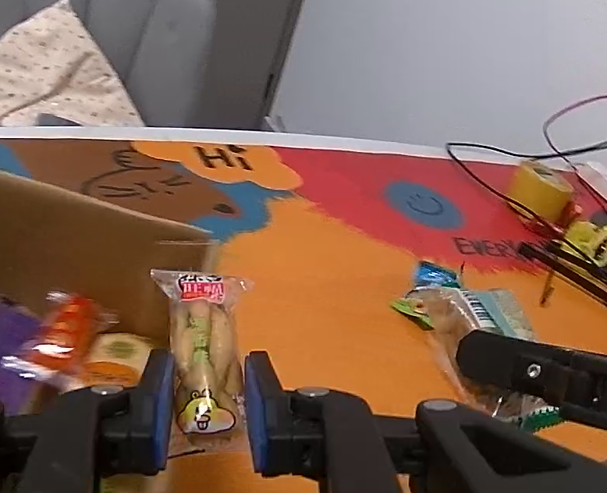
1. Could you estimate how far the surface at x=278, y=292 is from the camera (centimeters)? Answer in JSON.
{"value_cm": 44.1}
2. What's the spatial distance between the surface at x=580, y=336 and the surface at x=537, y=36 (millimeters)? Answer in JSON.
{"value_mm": 877}
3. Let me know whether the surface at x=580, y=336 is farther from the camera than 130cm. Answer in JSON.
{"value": false}
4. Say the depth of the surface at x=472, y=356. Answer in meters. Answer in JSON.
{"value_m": 0.208}
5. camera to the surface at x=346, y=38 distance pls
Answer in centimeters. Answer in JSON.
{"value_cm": 183.3}
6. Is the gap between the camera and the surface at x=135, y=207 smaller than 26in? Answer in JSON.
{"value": true}
